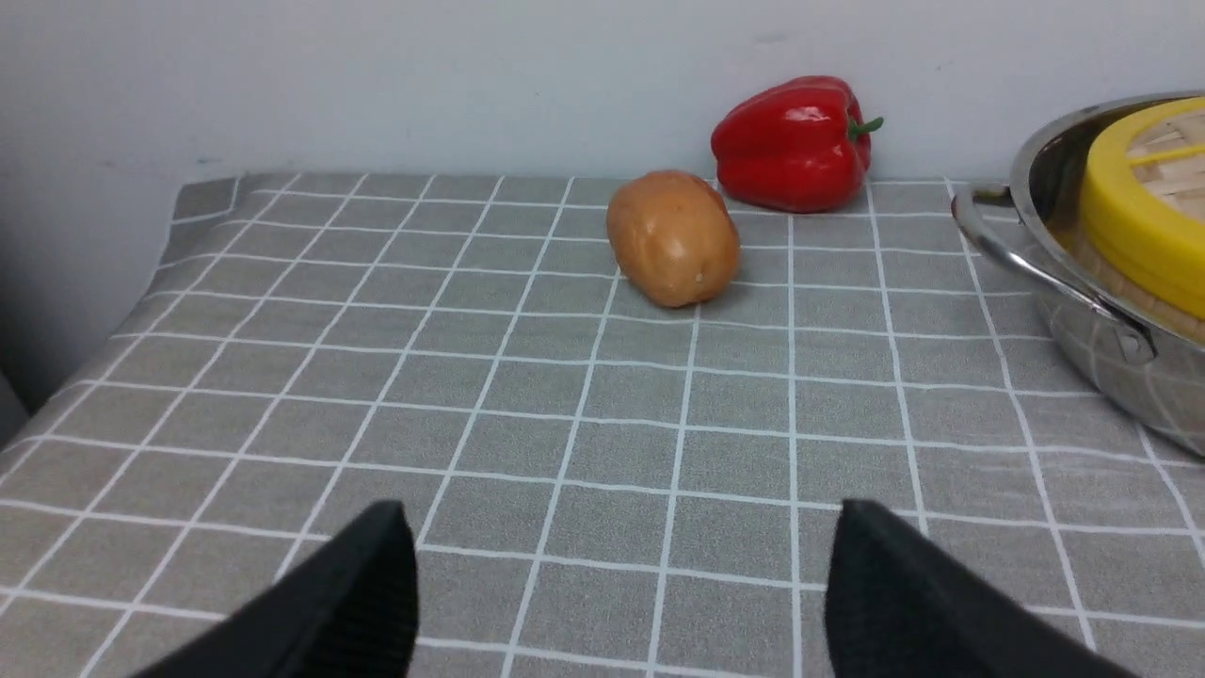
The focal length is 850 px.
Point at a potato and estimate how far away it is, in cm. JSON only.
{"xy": [671, 229], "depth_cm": 38.4}
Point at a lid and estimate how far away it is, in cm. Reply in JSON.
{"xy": [1144, 177], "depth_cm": 33.0}
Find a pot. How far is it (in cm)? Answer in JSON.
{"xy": [1140, 361], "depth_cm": 30.4}
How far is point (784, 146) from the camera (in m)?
0.45
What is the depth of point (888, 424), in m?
0.34
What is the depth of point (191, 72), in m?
0.51
